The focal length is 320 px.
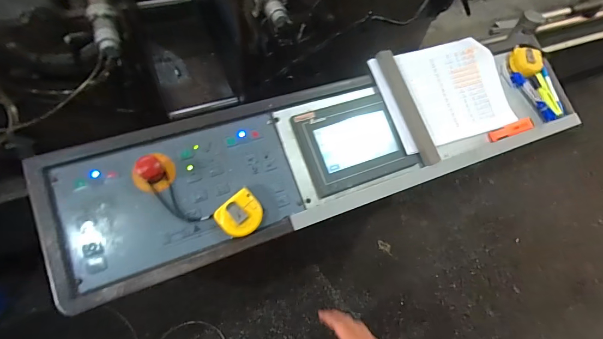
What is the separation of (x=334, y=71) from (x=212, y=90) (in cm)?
61.0

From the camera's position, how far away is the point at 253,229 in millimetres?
518

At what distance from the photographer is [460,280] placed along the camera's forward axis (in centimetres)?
148.5

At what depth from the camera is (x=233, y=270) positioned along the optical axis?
4.546 ft

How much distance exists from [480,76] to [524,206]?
135.0cm

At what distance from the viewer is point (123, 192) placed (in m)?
0.51

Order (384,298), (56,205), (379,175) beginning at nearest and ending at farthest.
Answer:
1. (56,205)
2. (379,175)
3. (384,298)

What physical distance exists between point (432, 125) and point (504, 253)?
4.175ft

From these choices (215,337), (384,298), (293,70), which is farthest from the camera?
(384,298)

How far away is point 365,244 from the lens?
60.60 inches

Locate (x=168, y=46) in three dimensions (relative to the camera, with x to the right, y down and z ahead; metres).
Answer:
(-0.561, -0.518, 1.349)

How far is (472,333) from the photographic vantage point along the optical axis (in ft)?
4.47

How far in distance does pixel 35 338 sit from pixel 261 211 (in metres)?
1.16

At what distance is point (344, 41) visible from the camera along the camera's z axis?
0.97 meters

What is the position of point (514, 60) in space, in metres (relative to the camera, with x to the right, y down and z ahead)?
(0.491, -0.250, 0.736)

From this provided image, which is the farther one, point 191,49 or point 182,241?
point 191,49

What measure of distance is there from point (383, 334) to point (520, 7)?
198.7 cm

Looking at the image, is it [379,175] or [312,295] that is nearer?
[379,175]

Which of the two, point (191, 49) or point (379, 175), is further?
point (191, 49)

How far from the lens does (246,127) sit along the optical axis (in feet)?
1.89

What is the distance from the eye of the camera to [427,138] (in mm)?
633

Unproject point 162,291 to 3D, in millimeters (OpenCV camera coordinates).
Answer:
(-576, 506, 1325)

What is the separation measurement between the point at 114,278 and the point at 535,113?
0.90m
